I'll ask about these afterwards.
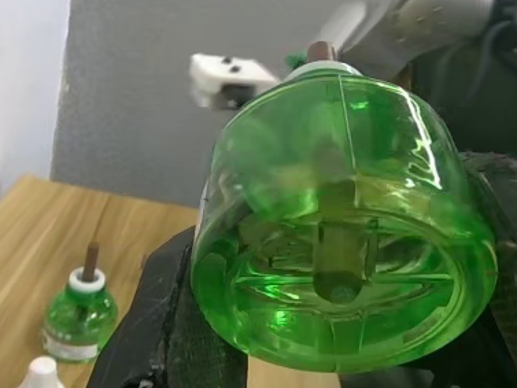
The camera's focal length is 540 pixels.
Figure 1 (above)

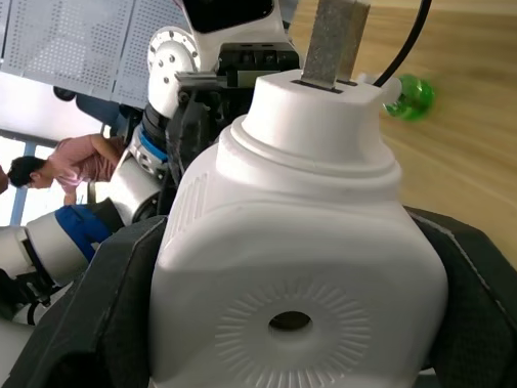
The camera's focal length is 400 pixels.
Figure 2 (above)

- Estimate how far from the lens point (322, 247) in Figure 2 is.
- Point (322, 247) in Figure 2 lies at roughly 0.068 metres from the camera.
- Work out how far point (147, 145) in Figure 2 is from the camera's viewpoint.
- The distance between the lens and point (147, 145) in Figure 2 is 0.347 metres.
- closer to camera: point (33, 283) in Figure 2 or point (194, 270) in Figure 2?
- Between point (33, 283) in Figure 2 and point (194, 270) in Figure 2, the one more in the foreground is point (194, 270) in Figure 2.
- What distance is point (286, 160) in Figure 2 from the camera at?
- In camera coordinates, point (286, 160) in Figure 2 has a depth of 0.070 metres.
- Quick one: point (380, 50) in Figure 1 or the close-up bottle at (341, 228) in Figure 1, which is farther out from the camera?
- Comparing point (380, 50) in Figure 1 and the close-up bottle at (341, 228) in Figure 1, the more distant object is point (380, 50) in Figure 1.
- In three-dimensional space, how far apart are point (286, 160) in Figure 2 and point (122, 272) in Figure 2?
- Taking depth into account, point (286, 160) in Figure 2 and point (122, 272) in Figure 2 are 0.035 metres apart.
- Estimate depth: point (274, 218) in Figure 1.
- The estimated depth of point (274, 218) in Figure 1 from the camera is 0.069 metres.
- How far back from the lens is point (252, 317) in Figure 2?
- The range from the camera to point (252, 317) in Figure 2 is 0.076 metres.
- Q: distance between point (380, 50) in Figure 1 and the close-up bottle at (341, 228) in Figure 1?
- The segment joining point (380, 50) in Figure 1 and the close-up bottle at (341, 228) in Figure 1 has a length of 0.308 metres.
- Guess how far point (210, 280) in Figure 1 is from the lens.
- From the lens, point (210, 280) in Figure 1 is about 0.075 metres away.
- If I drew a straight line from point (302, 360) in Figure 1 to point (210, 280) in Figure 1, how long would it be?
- Point (302, 360) in Figure 1 and point (210, 280) in Figure 1 sit about 0.021 metres from each other.
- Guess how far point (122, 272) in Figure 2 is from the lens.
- Along the camera's viewing axis, point (122, 272) in Figure 2 is 0.071 metres out.
